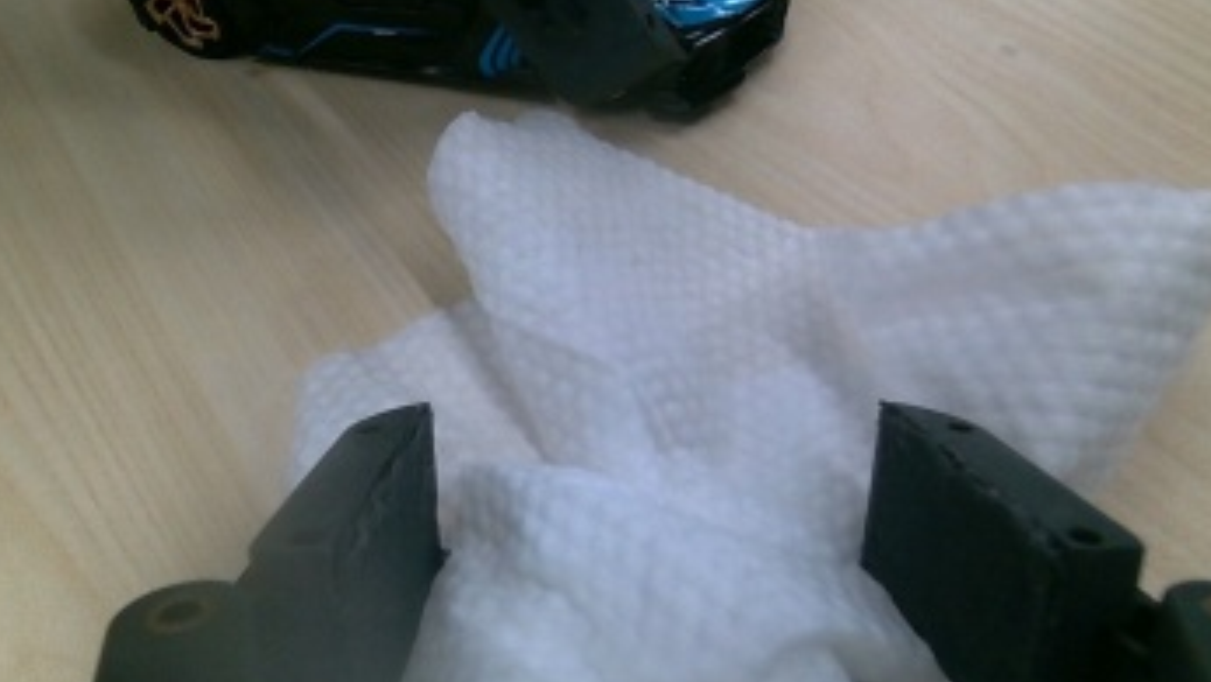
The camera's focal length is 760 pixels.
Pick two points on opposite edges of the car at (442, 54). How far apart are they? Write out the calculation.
True span: about 12.3 cm
Opposite edges: (190, 54), (764, 54)
Span in pixels = 764 - 190 = 574 px
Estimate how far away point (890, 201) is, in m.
0.140
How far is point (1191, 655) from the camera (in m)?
0.055
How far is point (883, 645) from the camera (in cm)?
8.1
